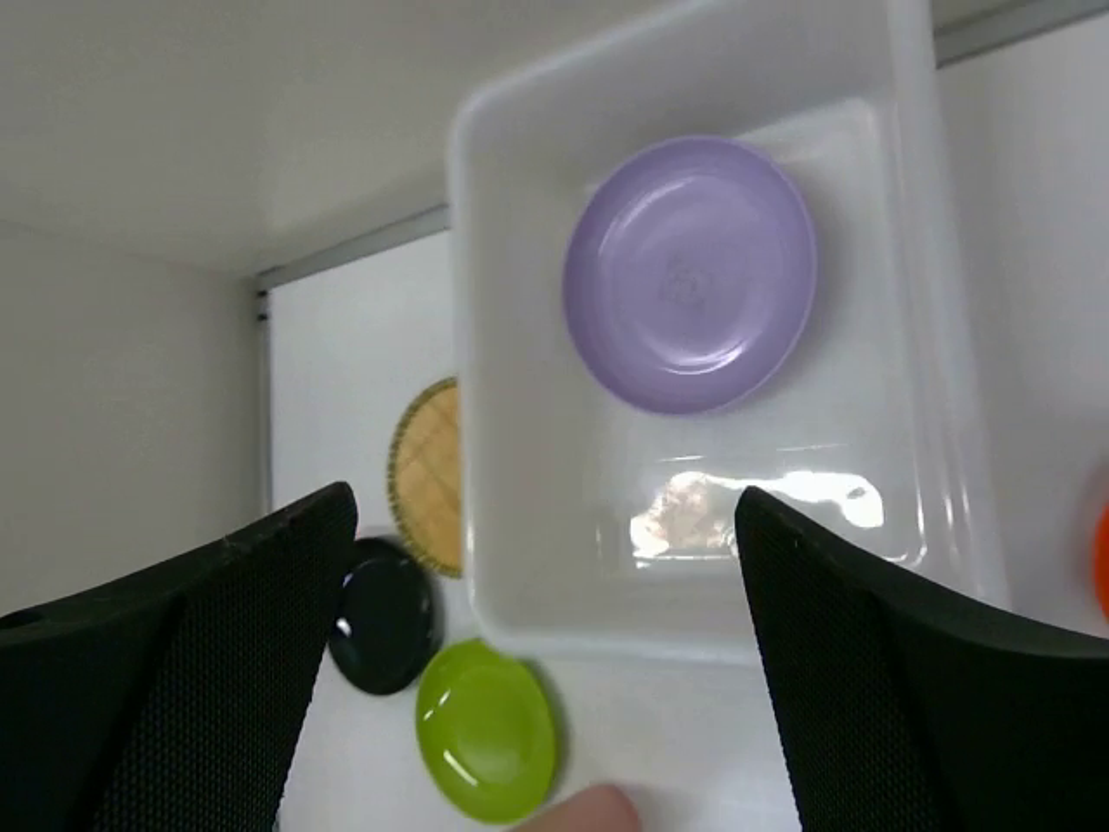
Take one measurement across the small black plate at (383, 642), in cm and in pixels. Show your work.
Real span ≈ 14.0 cm
Opposite edges: (371, 692), (407, 554)
Span in the image = √((407 - 371)² + (692 - 554)²) = 143 px
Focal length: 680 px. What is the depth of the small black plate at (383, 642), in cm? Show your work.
Distance = focal length · real span / span in the image = 680 · 14.0 / 143 = 66.6 cm
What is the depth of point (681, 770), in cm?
49.9
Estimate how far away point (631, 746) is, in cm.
52.0
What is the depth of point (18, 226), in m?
0.634
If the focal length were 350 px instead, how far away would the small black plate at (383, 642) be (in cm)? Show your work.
Distance = focal length · real span / span in the image = 350 · 14.0 / 143 = 34.3 cm
